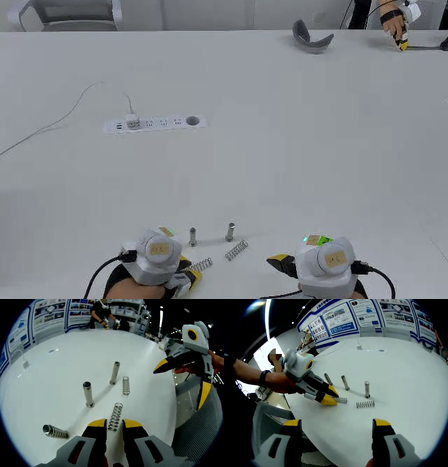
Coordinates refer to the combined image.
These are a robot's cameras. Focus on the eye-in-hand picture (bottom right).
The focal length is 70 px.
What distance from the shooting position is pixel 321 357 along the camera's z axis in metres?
0.667

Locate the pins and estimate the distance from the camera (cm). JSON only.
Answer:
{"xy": [366, 389], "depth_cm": 18.5}

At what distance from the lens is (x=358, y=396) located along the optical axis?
225 millimetres

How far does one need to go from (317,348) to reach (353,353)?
375.4cm

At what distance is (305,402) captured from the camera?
0.287 meters

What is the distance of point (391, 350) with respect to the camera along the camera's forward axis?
1.210ft

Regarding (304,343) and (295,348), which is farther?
(295,348)

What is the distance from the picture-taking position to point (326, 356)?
619 mm

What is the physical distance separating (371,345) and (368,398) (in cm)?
54.8

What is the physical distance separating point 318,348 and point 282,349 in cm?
227.0

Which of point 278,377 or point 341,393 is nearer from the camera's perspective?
point 278,377

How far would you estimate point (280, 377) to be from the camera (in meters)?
0.166

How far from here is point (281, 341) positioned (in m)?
2.799

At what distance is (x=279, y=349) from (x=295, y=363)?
4648mm

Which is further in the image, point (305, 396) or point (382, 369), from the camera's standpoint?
point (382, 369)

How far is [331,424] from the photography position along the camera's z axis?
185 millimetres

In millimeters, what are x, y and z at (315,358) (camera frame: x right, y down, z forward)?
(-235, -287, 720)

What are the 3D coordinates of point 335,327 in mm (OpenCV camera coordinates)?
(-57, -2085, 2036)
